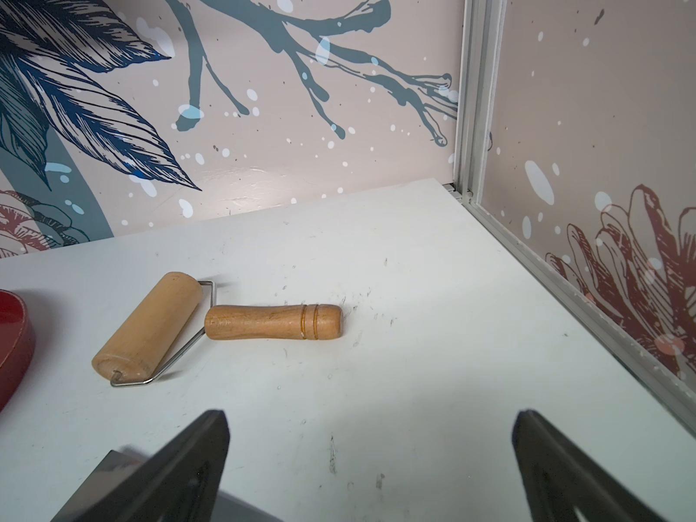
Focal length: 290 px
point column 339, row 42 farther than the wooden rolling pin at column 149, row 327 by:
14.7 cm
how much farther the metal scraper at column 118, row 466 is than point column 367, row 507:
4.1 cm
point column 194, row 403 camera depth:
23.8 cm
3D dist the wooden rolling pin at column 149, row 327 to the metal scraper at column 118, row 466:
9.4 cm
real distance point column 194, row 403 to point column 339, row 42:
44.1 cm
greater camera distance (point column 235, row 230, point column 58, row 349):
point column 235, row 230
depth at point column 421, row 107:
46.8 cm
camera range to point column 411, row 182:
49.6 cm
